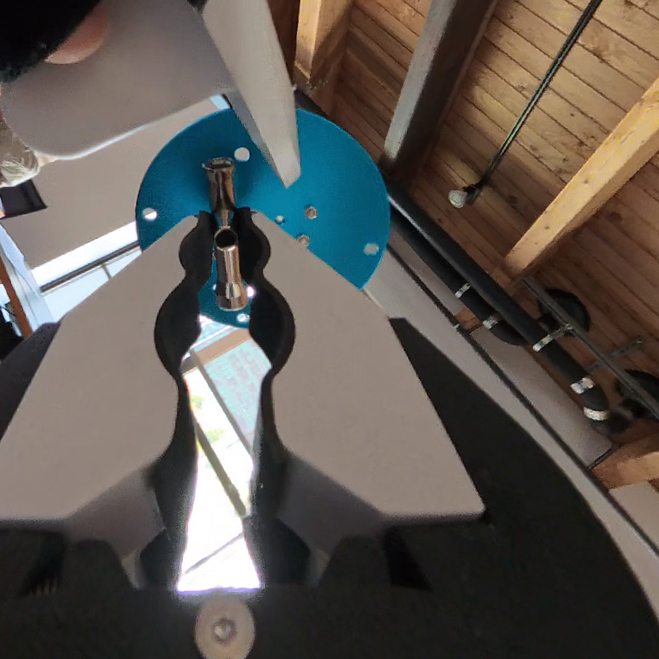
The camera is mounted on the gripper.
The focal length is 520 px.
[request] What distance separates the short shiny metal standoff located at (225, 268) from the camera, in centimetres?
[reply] 13.8 centimetres
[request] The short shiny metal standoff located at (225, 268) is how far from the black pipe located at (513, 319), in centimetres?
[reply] 332.5 centimetres
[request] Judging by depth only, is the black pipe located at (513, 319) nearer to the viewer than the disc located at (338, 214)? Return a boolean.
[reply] false
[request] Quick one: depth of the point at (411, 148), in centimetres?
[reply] 352.2 centimetres
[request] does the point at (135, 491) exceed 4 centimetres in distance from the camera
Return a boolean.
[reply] true
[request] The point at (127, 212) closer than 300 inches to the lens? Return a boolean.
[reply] true
